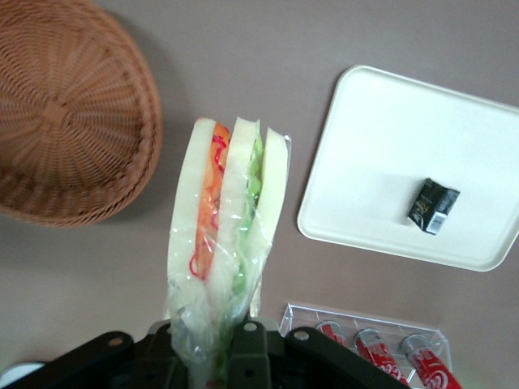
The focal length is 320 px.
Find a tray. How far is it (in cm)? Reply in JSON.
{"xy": [397, 131], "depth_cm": 46.7}
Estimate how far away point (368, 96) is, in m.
0.447
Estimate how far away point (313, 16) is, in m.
0.410
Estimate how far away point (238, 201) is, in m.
0.137
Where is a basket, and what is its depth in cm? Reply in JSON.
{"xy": [82, 113], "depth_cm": 41.8}
